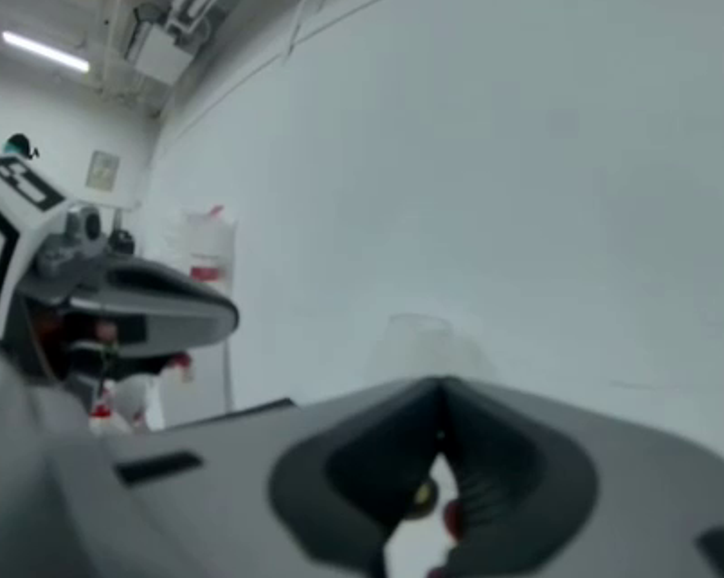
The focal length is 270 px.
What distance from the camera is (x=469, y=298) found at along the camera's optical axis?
1.572 ft

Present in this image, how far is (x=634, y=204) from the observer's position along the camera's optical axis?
272 mm

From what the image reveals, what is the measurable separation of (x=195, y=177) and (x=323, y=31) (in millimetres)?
1301

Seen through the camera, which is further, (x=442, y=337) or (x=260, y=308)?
(x=260, y=308)

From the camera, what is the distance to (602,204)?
309mm

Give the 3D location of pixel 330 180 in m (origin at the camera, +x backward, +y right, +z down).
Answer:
(-0.745, -0.098, -0.300)

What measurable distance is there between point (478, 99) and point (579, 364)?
0.559m

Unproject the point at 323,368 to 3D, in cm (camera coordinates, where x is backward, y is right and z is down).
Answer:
(-75.4, -10.8, 21.3)

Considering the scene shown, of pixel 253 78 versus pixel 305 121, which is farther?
pixel 253 78

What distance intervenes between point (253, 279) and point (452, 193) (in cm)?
79.6

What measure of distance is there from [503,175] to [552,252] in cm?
17.4

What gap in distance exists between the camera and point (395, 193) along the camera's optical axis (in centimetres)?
59.2

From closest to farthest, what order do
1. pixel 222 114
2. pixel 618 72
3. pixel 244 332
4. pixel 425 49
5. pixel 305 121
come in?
pixel 618 72
pixel 425 49
pixel 305 121
pixel 244 332
pixel 222 114

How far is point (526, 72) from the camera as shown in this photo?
372 millimetres

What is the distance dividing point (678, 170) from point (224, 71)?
2.886m

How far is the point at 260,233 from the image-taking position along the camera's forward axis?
3.279 feet

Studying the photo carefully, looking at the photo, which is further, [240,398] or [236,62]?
[236,62]

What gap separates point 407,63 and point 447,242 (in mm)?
514

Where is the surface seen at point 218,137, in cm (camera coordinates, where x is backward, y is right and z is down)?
(-148.2, -91.0, -85.9)

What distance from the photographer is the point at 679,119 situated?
0.628ft

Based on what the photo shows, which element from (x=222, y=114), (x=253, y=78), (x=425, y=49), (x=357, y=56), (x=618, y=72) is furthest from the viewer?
(x=222, y=114)

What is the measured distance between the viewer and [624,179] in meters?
0.280

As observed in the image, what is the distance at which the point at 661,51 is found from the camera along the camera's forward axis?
177mm
